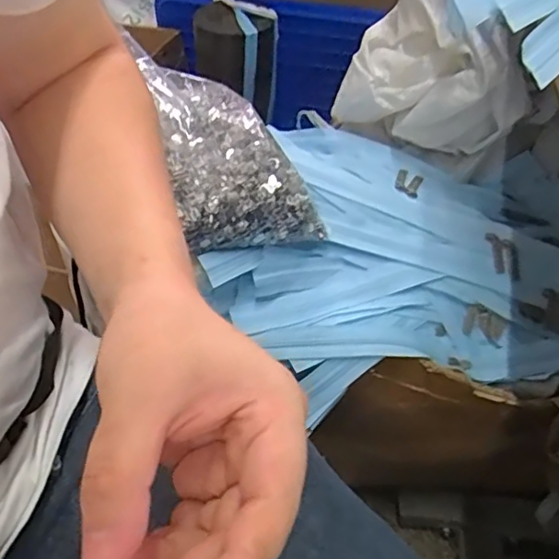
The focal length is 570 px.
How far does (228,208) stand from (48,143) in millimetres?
203

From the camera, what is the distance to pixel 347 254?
0.594 meters

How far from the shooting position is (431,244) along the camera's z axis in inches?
22.96

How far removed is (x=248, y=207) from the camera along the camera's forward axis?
1.737 feet

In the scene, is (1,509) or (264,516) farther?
(1,509)

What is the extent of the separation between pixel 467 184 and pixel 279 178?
0.214 meters

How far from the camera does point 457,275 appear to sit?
573 mm

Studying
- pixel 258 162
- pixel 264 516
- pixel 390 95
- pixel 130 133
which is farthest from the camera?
pixel 390 95

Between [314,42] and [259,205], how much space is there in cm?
62.7

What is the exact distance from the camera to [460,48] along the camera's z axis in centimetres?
55.4

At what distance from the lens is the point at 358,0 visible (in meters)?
0.982

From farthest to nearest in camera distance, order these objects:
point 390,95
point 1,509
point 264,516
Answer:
point 390,95
point 1,509
point 264,516

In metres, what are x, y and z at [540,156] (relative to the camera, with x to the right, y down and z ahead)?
(0.270, -0.126, 0.623)

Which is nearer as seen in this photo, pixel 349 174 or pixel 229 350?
pixel 229 350

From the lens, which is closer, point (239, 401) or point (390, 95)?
point (239, 401)

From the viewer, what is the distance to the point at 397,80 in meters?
0.605

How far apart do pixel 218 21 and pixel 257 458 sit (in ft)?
2.859

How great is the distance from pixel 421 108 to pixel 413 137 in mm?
31

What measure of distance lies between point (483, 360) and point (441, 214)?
0.156m

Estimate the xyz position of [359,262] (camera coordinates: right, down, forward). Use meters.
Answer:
(0.081, -0.016, 0.593)

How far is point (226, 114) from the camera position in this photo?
1.954 feet

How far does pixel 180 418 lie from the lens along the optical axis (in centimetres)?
20.6

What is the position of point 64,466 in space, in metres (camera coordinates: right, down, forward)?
(-0.126, 0.109, 0.317)
